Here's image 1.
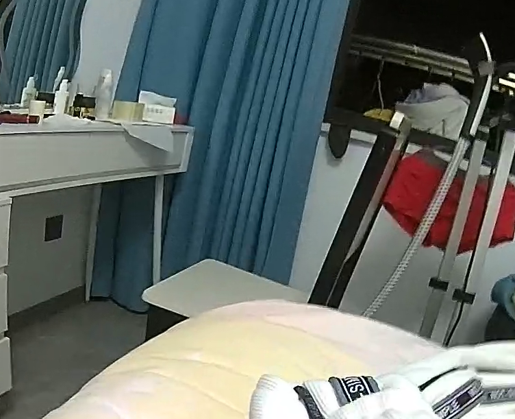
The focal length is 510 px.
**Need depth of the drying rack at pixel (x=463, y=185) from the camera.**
1.28 m

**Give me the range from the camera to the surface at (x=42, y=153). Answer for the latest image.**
1.17 m

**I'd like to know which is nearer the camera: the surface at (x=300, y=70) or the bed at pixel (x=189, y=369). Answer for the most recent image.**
the bed at pixel (x=189, y=369)

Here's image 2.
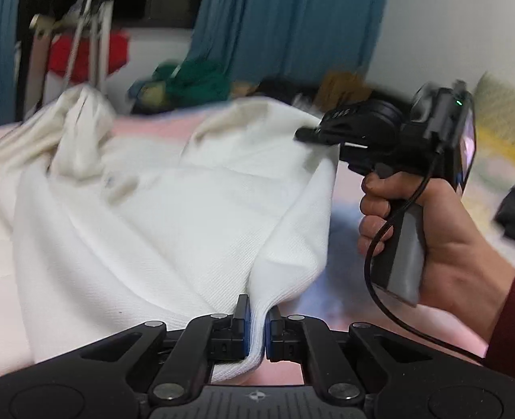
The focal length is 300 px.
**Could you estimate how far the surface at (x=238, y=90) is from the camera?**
1.62 m

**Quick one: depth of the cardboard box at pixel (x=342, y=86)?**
1.78 m

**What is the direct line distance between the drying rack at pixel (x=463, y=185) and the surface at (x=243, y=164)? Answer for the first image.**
0.83 m

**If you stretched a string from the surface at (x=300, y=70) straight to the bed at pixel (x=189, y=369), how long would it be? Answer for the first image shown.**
1.46 m

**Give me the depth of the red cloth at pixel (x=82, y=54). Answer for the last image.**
1.00 m

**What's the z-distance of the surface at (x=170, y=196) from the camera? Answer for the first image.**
1.97 m

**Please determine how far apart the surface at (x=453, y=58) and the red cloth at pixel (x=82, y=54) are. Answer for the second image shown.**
1.99 m

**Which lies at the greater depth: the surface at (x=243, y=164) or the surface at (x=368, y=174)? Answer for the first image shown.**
the surface at (x=243, y=164)

